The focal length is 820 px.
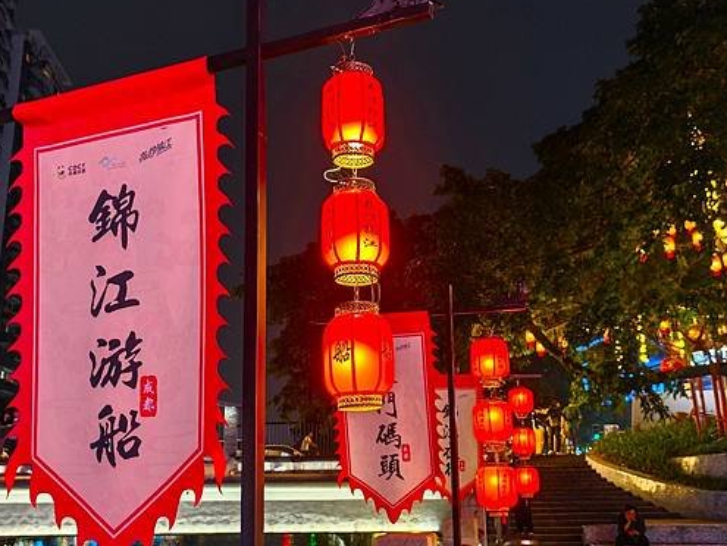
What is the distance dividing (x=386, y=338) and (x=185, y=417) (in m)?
3.70

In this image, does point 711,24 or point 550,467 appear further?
point 550,467

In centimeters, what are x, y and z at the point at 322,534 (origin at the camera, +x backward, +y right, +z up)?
(-4663, -233, -1490)

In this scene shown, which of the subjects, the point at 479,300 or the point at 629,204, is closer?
the point at 629,204

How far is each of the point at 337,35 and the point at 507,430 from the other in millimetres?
11158

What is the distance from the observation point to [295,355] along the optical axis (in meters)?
30.7

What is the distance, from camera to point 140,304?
3.91 metres

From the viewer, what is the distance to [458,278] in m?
19.2

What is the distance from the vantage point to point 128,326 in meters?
3.91

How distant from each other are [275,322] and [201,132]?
28.7 metres

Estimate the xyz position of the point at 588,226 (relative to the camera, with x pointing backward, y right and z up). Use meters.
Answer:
(-15.09, 4.18, 0.86)

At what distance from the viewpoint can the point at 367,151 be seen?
240 inches

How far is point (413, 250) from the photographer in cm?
2950

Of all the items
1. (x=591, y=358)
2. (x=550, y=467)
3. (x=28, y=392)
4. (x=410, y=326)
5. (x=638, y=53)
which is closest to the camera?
(x=28, y=392)

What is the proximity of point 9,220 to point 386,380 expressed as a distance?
248 ft

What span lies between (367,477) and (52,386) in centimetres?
673

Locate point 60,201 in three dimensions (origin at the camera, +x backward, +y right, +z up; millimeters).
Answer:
(-4242, -1554, 366)

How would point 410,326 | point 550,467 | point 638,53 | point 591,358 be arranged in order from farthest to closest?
point 550,467 > point 591,358 > point 638,53 > point 410,326

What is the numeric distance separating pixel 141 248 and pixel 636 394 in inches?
557

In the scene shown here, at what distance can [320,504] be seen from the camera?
23.9 m

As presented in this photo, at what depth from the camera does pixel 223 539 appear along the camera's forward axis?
149 ft

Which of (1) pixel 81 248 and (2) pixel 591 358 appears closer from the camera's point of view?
(1) pixel 81 248

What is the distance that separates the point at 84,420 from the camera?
391cm
